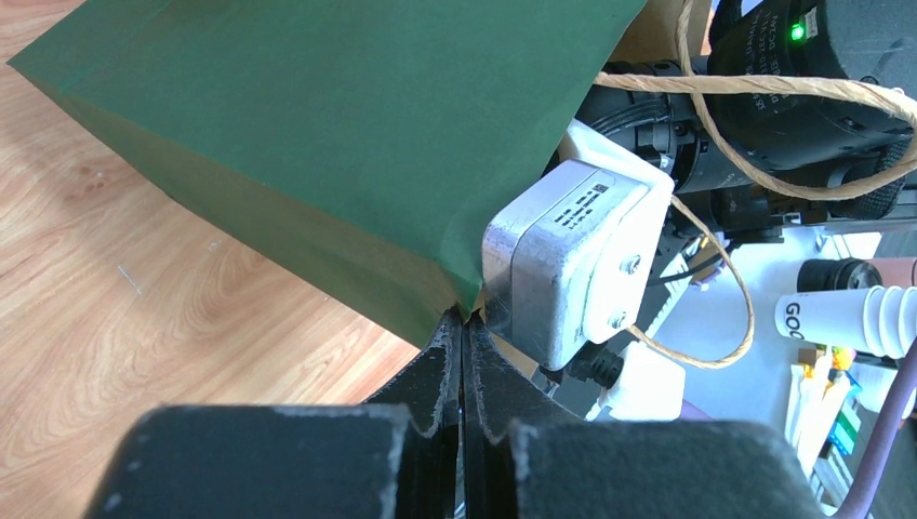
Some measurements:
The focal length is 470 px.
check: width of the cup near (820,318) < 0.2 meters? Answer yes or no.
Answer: Yes.
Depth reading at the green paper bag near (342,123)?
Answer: 0.145 meters.
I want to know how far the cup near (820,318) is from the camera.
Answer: 0.620 meters.
